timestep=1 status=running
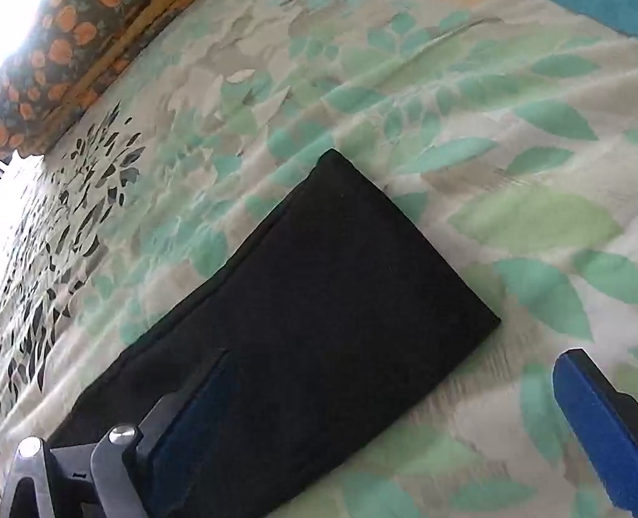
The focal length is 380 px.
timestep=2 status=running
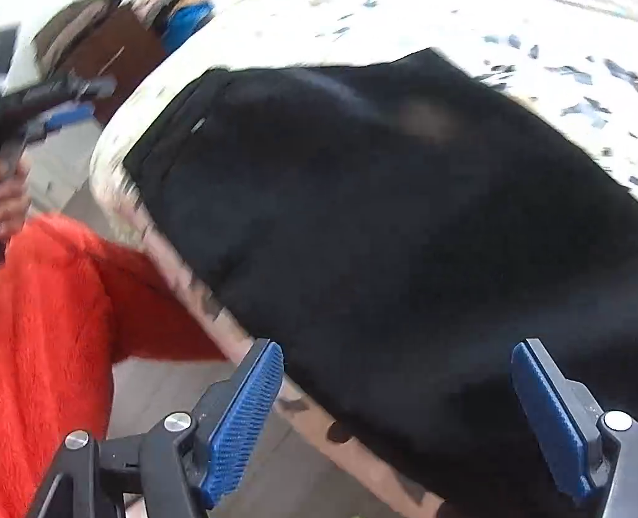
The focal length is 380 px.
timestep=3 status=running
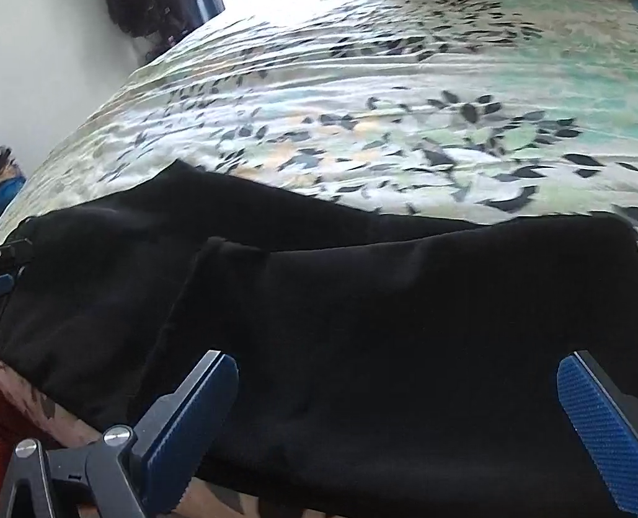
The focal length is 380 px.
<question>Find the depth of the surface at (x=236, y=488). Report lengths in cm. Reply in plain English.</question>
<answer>Around 17.1 cm.</answer>
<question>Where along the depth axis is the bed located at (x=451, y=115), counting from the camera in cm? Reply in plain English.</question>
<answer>Looks like 35.4 cm.</answer>
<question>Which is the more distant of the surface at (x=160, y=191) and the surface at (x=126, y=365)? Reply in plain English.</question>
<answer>I think the surface at (x=160, y=191).</answer>
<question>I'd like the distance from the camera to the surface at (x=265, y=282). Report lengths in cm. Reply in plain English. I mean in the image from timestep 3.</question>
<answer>I'd estimate 22.6 cm.</answer>
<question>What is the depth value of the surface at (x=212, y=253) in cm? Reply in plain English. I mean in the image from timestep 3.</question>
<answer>Roughly 22.8 cm from the viewpoint.</answer>
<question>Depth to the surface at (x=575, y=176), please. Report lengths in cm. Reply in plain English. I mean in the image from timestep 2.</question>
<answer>About 16.6 cm from the camera.</answer>
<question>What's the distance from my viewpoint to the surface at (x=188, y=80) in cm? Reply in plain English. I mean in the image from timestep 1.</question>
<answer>Close to 39.4 cm.</answer>
